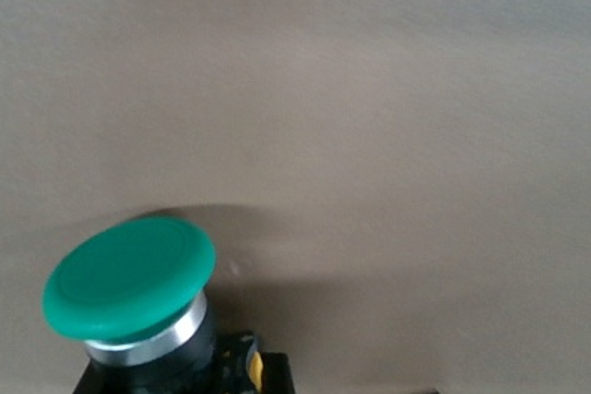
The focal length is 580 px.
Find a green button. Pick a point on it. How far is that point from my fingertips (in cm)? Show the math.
Where the fingertips would meet: pixel (190, 386), depth ~ 16.4 cm
Green button: pixel (134, 276), depth ~ 12.8 cm
Forward = object depth - fingertip depth = 12.8 - 16.4 = -3.6 cm
Right of the fingertips ~ -1.0 cm
Down from the fingertips ~ -3.8 cm
Total distance = sqrt(forward**2 + right**2 + down**2) = sqrt((-3.6)**2 + (-1.0)**2 + (-3.8)**2) = 5.3 cm
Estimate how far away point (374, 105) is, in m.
0.132
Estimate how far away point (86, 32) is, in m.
0.128
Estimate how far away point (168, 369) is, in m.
0.129
